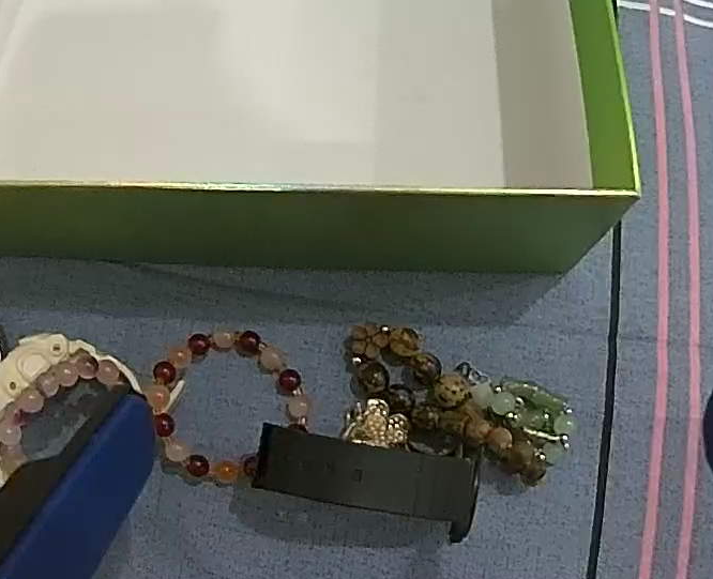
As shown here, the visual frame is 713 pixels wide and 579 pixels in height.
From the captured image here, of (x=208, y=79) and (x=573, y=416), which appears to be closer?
(x=573, y=416)

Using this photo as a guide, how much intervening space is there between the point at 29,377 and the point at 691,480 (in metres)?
0.23

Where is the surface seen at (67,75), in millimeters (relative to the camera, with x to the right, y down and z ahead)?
(-130, -89, 259)

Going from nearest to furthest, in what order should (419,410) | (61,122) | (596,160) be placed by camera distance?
(596,160)
(419,410)
(61,122)

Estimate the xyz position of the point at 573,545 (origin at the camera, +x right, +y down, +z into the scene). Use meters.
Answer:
(0.072, 0.091, 0.207)

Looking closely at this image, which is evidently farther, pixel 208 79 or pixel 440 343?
pixel 208 79

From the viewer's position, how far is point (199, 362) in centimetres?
22.8

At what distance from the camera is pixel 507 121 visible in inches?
9.77

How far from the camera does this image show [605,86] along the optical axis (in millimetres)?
184

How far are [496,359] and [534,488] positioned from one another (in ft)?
0.16

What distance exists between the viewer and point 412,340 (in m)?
0.22

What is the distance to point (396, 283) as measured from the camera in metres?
0.23

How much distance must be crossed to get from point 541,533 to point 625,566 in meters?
0.03

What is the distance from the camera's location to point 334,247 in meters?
0.21

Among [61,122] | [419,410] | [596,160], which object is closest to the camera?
[596,160]

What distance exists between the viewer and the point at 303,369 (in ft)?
0.74

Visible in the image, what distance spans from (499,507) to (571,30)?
17.0 centimetres

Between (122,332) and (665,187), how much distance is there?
8.56 inches

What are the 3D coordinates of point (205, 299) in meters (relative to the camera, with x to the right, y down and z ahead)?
(-0.055, 0.004, 0.233)

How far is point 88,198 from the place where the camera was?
0.577 ft

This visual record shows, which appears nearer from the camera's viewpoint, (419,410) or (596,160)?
(596,160)

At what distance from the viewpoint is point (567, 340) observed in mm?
227

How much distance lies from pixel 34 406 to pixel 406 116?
0.572ft
